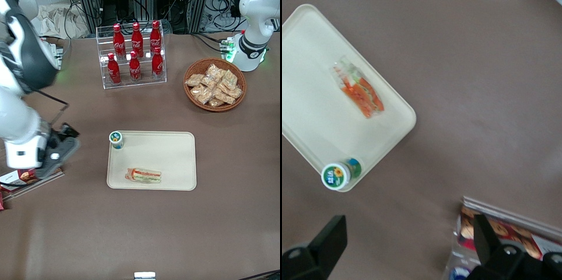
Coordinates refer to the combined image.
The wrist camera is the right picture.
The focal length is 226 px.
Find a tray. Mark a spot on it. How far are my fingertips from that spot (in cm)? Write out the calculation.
Where the fingertips would meet: pixel (412, 217), depth ≈ 15.5 cm
Tray: pixel (287, 87), depth ≈ 53.1 cm
Forward = object depth - fingertip depth = 53.1 - 15.5 = 37.6 cm
Right of the fingertips ≈ -32.1 cm
Down from the fingertips ≈ -17.9 cm
Distance = √(forward² + right² + down²) = √(37.6² + (-32.1)² + (-17.9)²) = 52.6 cm
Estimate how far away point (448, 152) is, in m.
0.502
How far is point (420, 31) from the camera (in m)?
0.489
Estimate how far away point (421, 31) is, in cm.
48.9
